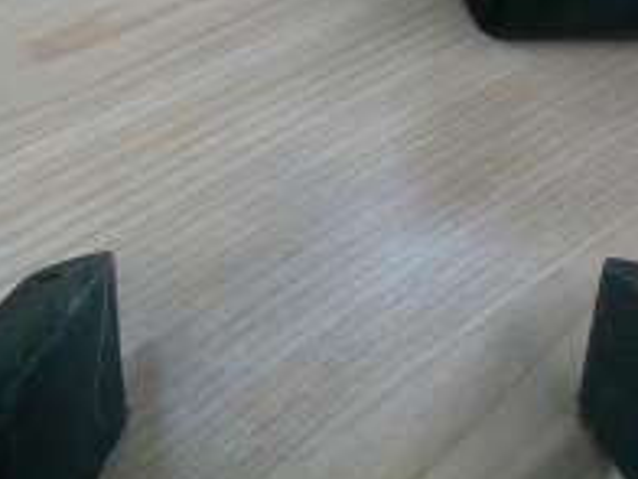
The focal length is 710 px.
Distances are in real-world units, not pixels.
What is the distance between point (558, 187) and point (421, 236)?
0.087ft

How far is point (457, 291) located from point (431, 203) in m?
0.017

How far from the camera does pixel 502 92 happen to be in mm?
135

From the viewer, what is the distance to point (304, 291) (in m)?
0.112

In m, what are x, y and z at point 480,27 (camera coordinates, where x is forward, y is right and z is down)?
(0.144, 0.032, -0.042)

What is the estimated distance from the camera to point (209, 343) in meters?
0.107

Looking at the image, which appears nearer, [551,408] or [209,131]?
[551,408]

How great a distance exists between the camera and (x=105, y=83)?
13.4cm

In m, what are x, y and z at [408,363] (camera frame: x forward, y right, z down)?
(0.106, 0.013, 0.019)

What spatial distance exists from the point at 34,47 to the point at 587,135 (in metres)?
0.106

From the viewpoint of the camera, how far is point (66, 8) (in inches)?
5.66

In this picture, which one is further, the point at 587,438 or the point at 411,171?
the point at 411,171

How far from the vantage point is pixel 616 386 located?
0.084 m

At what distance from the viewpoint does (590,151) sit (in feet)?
0.422

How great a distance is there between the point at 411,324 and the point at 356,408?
16mm

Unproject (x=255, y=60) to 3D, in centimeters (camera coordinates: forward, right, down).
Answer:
(13.8, -1.2, -3.4)

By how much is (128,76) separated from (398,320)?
70 millimetres

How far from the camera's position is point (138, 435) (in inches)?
3.89

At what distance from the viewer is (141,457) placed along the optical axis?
97 millimetres
